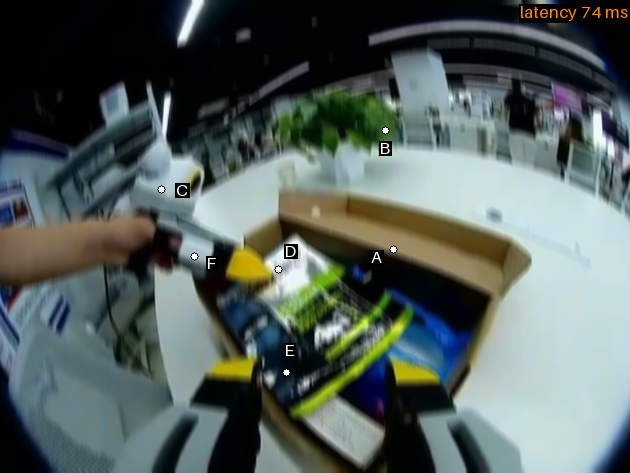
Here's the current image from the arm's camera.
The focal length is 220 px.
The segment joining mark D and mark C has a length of 14.9 centimetres.
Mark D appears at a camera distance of 22.1 centimetres.
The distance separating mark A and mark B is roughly 48.4 centimetres.
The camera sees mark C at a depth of 17.2 centimetres.
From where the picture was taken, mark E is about 13.1 centimetres away.
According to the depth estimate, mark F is 17.7 centimetres from the camera.
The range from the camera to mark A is 19.5 centimetres.
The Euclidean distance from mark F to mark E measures 12.9 centimetres.
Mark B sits 54.1 centimetres from the camera.
